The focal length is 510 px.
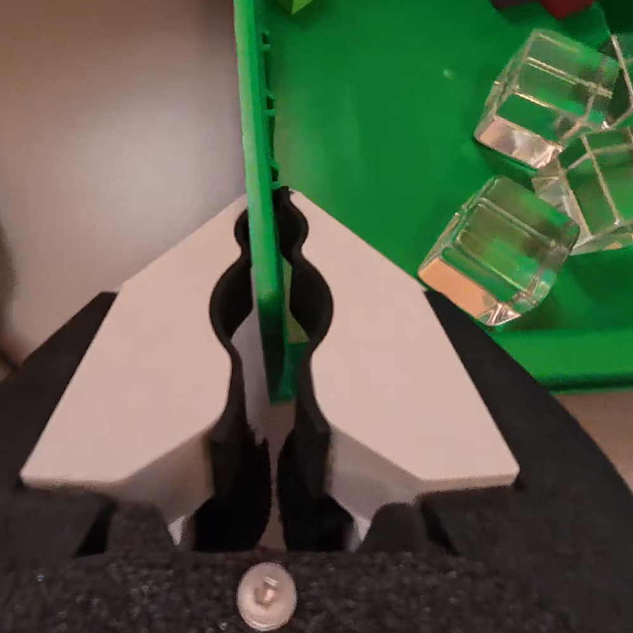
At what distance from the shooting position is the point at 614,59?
0.663ft

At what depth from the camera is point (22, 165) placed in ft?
0.658

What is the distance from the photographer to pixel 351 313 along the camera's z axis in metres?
0.092

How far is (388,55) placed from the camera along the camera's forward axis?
0.236m

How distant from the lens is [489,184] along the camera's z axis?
0.194 metres

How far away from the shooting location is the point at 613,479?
0.234ft

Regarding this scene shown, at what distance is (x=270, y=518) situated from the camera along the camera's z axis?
18.7 cm

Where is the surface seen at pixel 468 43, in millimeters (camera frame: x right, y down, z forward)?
(75, -138, 244)

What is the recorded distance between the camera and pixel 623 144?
7.98 inches

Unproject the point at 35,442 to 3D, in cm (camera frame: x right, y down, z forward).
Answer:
(-3.8, 1.6, 6.9)

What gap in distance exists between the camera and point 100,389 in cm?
7.6
